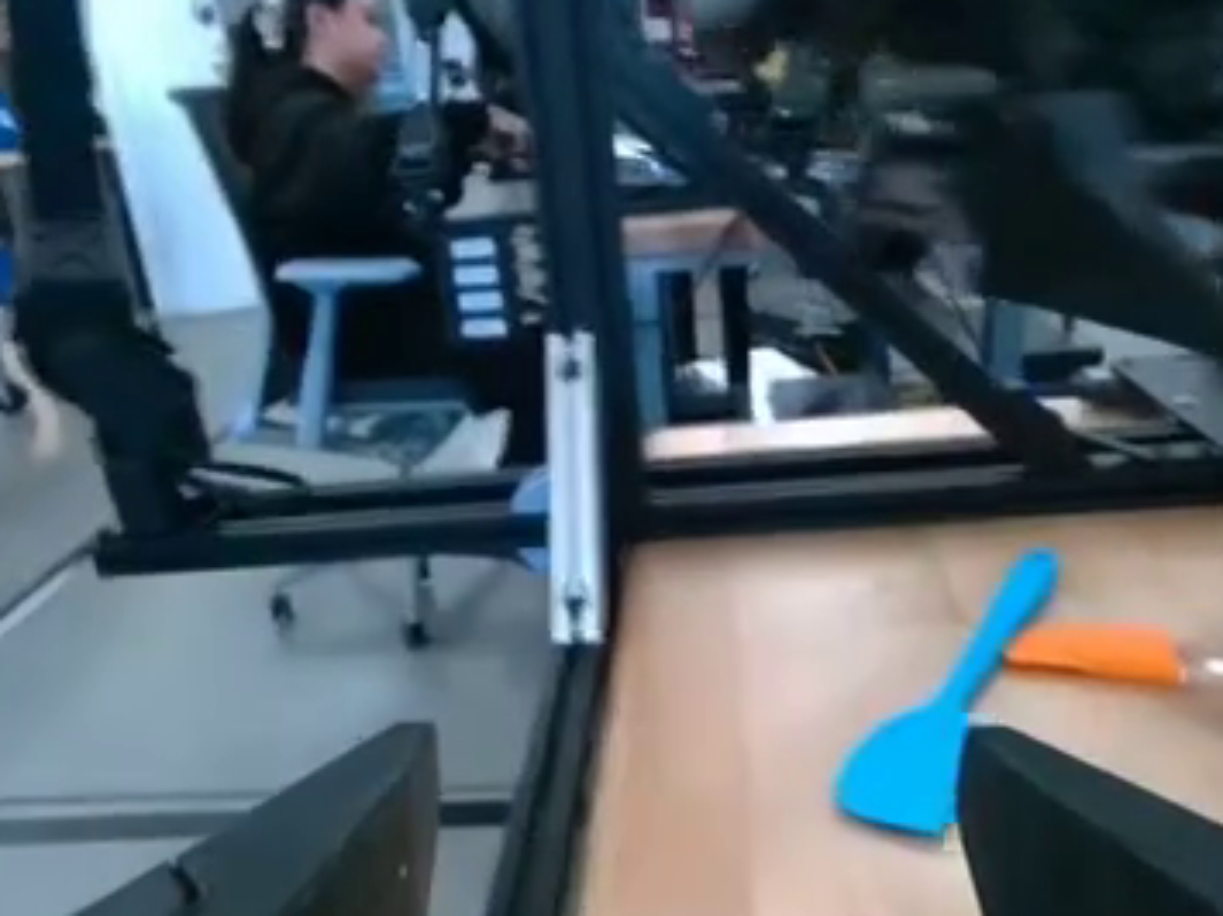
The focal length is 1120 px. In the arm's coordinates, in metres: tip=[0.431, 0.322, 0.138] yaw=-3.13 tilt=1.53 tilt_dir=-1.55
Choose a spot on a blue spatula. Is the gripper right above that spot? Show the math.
Blue spatula: at (928, 735)
Spot straight below the gripper: below the image
Error right in the image ≈ 0.078 m
Error up in the image ≈ 0.234 m
Image right, in the arm's axes = (cos(yaw), sin(yaw)) = (cos(-3.13), sin(-3.13)) = (-1.000, -0.012)
Image up, in the arm's axes = (-sin(yaw), cos(yaw)) = (0.012, -1.000)
Move = error right * image right + error up * image up = 0.078 * (-1.000, -0.012) + 0.234 * (0.012, -1.000) = (-0.075, -0.235) m
Goal = tip + move = (0.431, 0.322) + (-0.075, -0.235) = (0.356, 0.087) m
Distance to move = sqrt((-0.075)^2 + (-0.235)^2) = 0.247 m
Lined up (within 0.02 m)? 0.247 >= 0.02, so no
